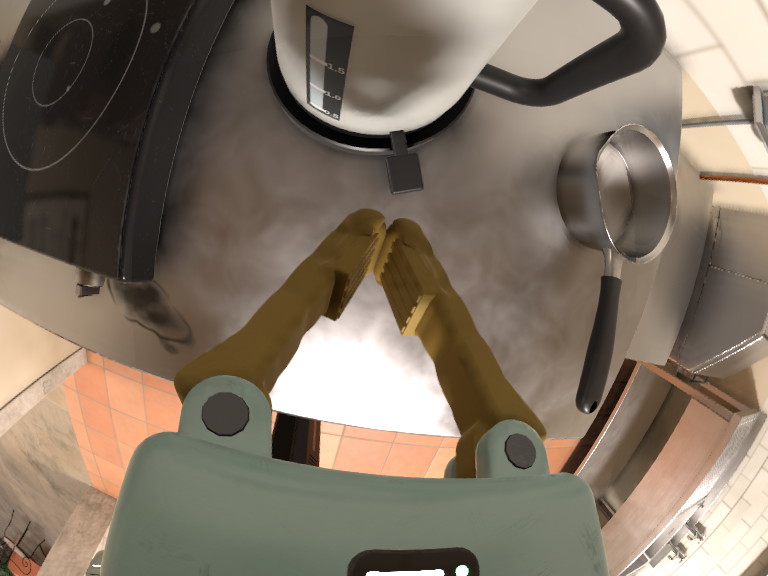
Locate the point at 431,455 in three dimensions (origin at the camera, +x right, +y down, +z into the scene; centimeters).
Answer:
(24.4, 86.0, 148.7)

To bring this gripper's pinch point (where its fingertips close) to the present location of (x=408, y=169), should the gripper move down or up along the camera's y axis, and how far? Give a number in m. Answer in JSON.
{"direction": "up", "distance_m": 0.068}

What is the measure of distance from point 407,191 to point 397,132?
4.6 cm

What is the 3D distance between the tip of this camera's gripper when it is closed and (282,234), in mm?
159

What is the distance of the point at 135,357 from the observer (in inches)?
10.65

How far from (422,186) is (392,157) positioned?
0.103 feet

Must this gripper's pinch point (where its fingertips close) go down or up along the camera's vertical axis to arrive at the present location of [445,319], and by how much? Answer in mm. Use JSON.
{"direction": "down", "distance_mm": 29}

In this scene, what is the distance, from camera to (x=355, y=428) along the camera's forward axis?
1.377 m

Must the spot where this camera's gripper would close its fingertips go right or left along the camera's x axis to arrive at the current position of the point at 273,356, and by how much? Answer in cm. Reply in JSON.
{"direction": "left", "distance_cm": 2.4}

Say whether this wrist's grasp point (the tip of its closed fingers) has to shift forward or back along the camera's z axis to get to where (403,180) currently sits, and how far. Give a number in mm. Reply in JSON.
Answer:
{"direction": "forward", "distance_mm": 94}

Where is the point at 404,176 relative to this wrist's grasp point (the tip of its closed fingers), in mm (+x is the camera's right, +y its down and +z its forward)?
(17, -63, 94)

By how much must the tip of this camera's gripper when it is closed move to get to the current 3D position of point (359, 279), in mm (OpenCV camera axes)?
(-7, 17, -19)

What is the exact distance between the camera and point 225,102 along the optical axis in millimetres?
227

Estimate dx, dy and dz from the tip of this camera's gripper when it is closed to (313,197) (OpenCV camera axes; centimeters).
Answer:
(-5.8, -5.7, 12.7)

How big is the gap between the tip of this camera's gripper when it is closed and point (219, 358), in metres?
0.087

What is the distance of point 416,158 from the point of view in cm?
22.6

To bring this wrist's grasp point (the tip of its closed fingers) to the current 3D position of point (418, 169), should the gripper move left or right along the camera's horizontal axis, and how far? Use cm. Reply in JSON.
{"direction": "right", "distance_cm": 2.8}

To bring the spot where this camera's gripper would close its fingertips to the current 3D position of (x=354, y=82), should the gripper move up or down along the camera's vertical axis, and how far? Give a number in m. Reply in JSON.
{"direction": "up", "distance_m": 0.087}

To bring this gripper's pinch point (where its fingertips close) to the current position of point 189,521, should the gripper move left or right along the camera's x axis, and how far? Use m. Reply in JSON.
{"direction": "left", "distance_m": 0.023}

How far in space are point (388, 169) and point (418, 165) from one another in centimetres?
2.3
